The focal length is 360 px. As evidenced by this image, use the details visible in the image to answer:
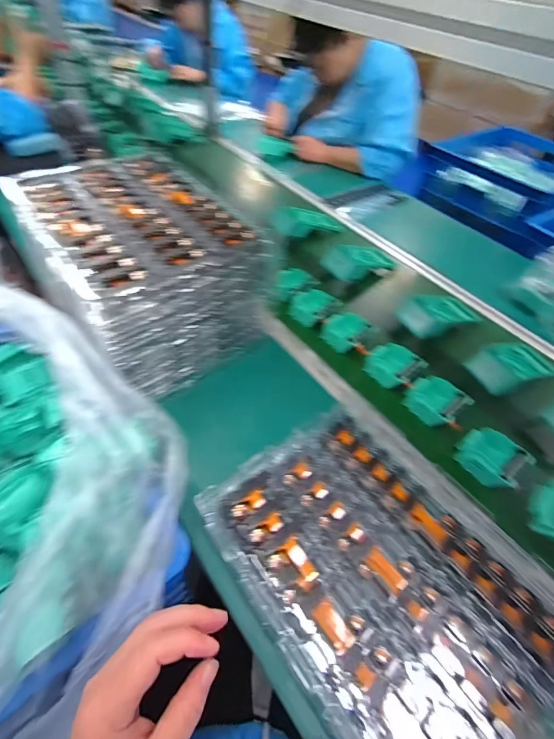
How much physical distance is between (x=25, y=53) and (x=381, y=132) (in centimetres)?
114.7

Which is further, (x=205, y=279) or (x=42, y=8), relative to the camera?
(x=42, y=8)

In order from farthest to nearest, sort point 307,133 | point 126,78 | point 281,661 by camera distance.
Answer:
point 126,78 → point 307,133 → point 281,661

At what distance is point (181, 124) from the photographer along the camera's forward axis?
4.361ft

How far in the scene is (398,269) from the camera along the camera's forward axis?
3.165ft

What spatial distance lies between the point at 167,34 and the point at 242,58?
40.8 centimetres

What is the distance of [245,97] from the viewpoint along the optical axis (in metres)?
1.898

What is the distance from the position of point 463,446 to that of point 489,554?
162mm

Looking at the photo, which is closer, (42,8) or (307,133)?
(42,8)

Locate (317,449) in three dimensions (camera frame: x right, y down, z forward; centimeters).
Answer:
(5.7, 11.0, 49.5)

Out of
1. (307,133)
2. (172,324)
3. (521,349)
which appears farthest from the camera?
(307,133)

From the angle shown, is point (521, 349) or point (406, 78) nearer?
point (521, 349)

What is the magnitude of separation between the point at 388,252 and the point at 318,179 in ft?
1.613

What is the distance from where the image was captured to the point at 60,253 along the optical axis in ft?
1.523

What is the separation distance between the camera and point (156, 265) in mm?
450

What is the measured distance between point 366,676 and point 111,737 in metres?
0.254

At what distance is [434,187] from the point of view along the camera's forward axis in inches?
60.07

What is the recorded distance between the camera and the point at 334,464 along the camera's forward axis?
1.568ft

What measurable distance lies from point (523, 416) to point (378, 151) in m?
1.071

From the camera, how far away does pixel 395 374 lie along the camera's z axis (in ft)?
2.015

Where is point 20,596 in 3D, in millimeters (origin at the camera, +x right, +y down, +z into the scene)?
(-224, 198, 312)

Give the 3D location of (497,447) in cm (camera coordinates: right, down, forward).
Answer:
(34.5, 12.2, 56.0)

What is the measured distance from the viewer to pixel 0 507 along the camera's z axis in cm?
42.7
